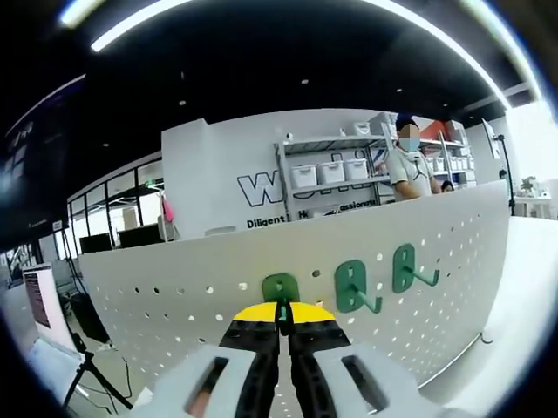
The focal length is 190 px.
Tell me the distance from the viewpoint to the point at (364,230). In cm, please. 12.2cm
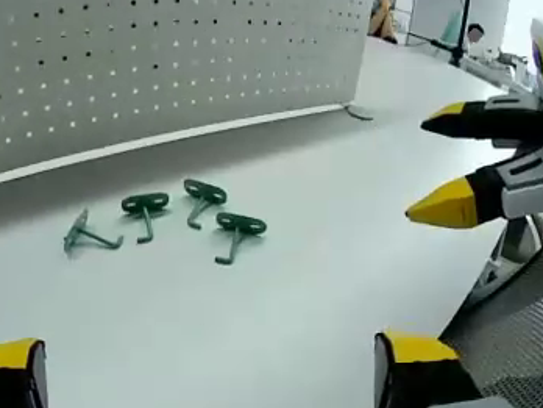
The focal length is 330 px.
Tell me the distance from the viewpoint to the point at (461,310). In cm, please. 25.9cm
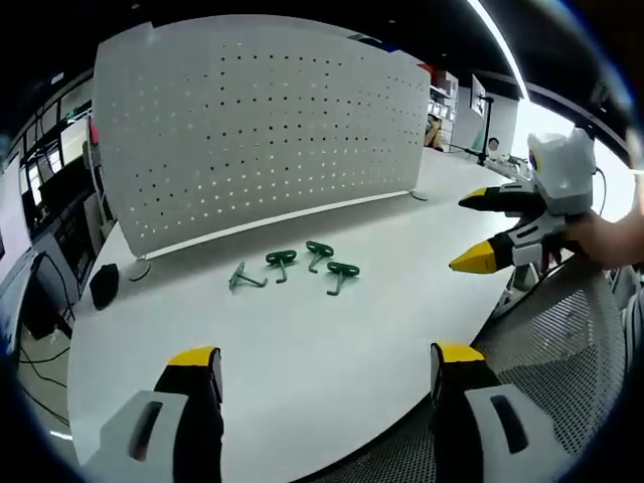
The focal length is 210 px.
Tell me the distance from the viewpoint to the point at (476,107). In cm, please. 124.6cm
